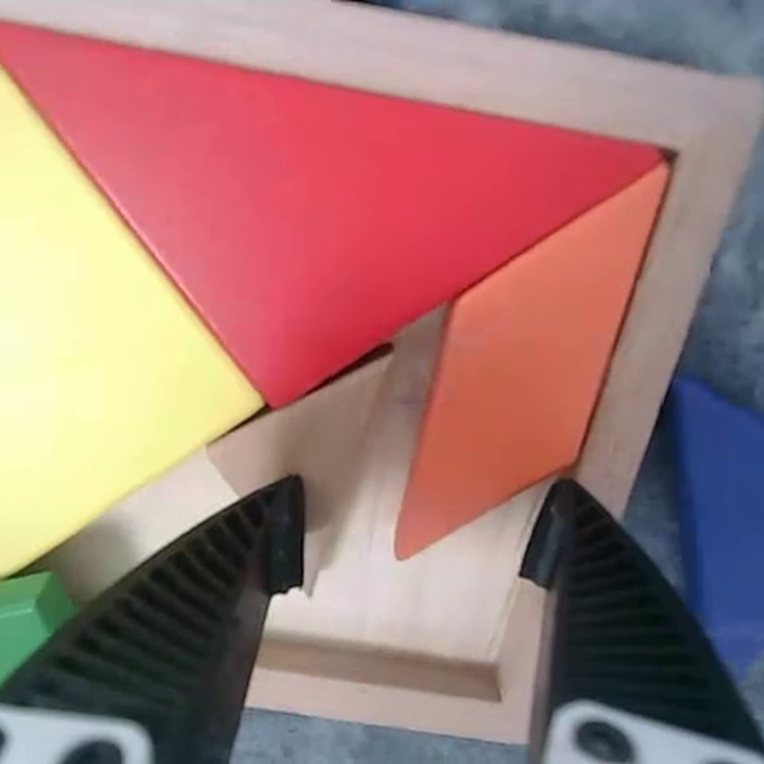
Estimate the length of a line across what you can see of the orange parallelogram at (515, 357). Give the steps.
Physical size: about 2.8 cm
Endpoints: (444, 335), (600, 385)
Size in pixels = sqrt((600 - 444)^2 + (385 - 335)^2) = 164 px
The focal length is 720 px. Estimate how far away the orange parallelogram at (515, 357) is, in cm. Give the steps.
Distance = focal length * physical size / size in pixels = 720 * 2.8 / 164 = 12.3 cm
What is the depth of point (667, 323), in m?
0.116
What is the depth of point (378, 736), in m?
0.149
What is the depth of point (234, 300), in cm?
11.5
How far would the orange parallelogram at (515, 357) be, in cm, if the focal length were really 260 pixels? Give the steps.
Distance = focal length * physical size / size in pixels = 260 * 2.8 / 164 = 4.4 cm
